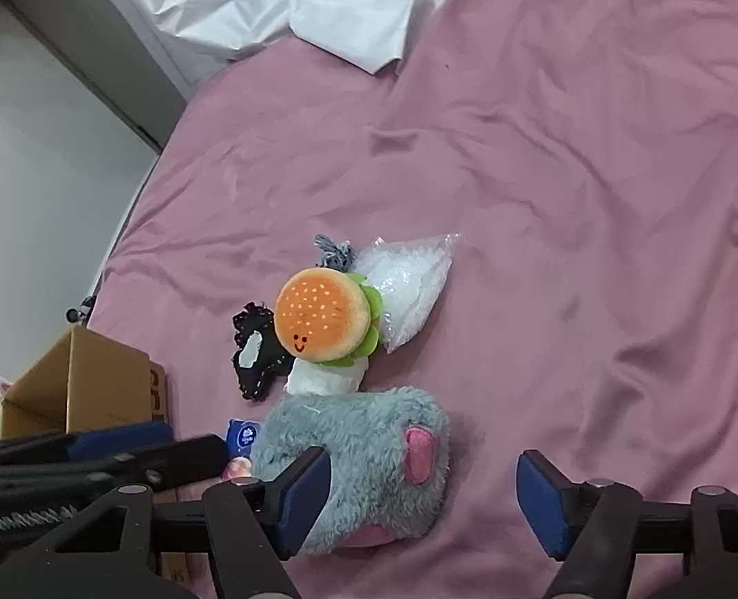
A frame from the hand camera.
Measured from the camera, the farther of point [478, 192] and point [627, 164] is point [478, 192].
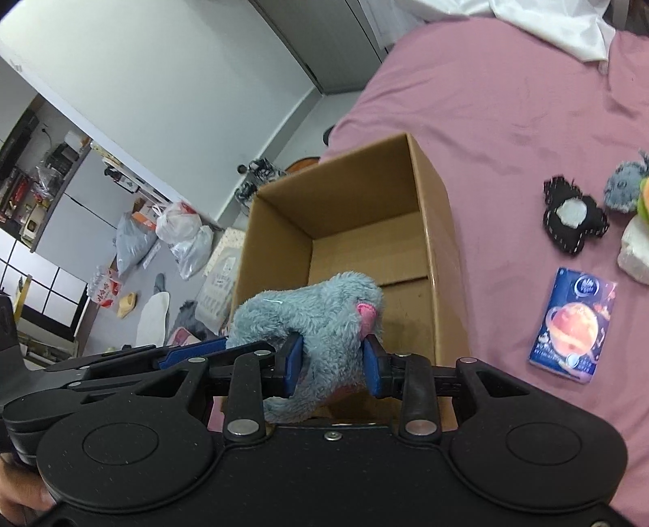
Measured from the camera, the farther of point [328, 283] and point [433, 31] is point [433, 31].
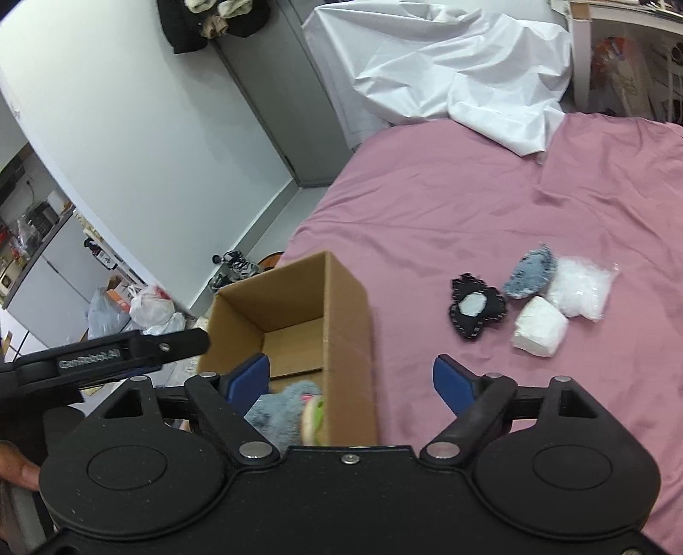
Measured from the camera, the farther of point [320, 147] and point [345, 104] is point [320, 147].
